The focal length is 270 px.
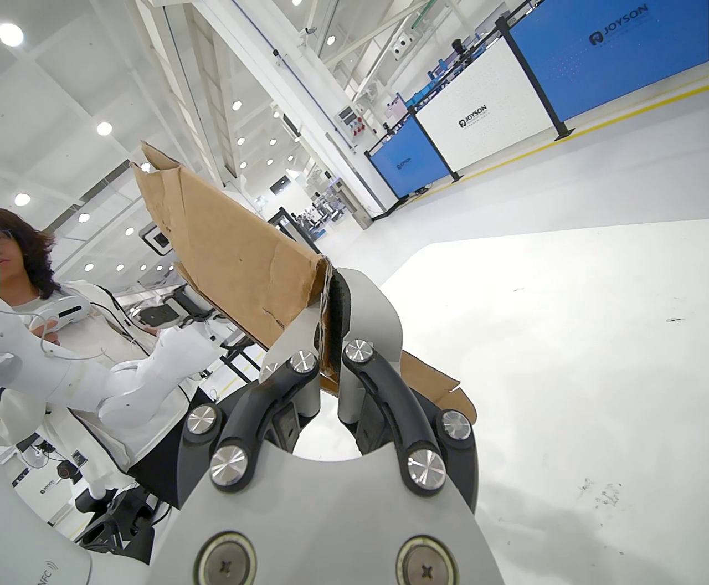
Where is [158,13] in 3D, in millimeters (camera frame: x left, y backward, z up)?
(1849, -2513, 2813)

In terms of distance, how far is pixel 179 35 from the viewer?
3106 mm

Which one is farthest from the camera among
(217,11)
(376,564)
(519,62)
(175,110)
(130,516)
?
(175,110)

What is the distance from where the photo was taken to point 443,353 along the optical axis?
0.380 meters

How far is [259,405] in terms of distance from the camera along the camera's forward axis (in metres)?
0.071

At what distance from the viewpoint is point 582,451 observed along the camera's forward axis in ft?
0.614

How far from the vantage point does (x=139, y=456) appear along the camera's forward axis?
72.5 cm

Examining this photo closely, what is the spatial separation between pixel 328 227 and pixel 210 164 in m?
2.526

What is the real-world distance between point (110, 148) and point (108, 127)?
371mm

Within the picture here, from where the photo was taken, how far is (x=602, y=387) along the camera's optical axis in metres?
0.209

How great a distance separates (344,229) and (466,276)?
4.900 m

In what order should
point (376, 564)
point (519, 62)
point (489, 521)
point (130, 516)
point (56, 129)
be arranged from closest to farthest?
point (376, 564) < point (489, 521) < point (130, 516) < point (519, 62) < point (56, 129)

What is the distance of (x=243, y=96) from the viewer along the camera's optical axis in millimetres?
4412

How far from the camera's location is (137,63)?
3.155 m

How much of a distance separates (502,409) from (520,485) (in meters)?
0.071

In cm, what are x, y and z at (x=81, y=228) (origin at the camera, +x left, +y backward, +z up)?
(426.1, -430.6, 92.1)

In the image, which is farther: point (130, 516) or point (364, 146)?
point (364, 146)

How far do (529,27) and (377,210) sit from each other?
9.140ft

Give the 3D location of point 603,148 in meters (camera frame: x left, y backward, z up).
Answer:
(-1.937, -1.732, 0.980)

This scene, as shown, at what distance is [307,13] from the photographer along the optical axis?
385.7cm

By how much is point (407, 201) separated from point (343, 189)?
1103 millimetres

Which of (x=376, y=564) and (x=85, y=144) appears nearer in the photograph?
(x=376, y=564)

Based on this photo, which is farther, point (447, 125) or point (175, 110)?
point (175, 110)
